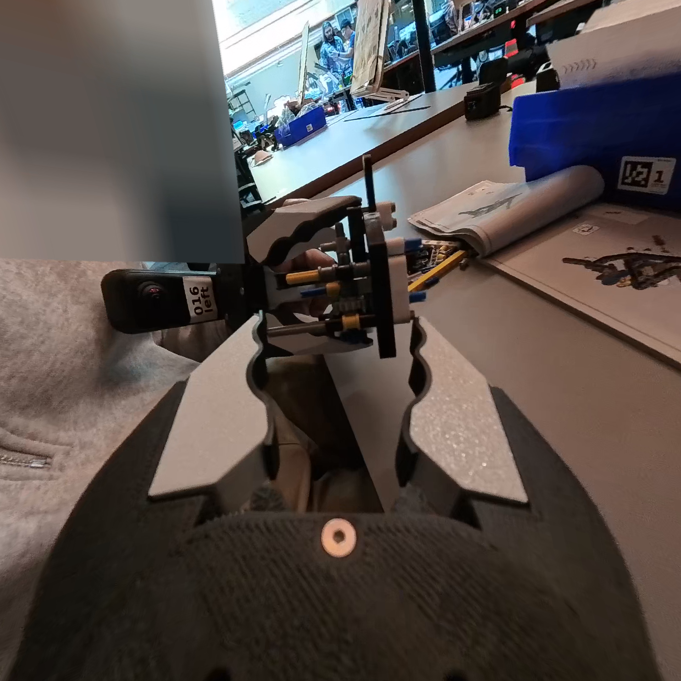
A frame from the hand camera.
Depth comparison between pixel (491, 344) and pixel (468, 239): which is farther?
pixel (468, 239)

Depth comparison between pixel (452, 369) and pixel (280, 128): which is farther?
pixel (280, 128)

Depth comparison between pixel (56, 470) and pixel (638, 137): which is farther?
pixel (638, 137)

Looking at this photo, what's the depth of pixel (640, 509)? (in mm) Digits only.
132

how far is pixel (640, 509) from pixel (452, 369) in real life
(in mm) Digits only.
127

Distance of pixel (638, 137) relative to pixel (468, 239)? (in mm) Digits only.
144

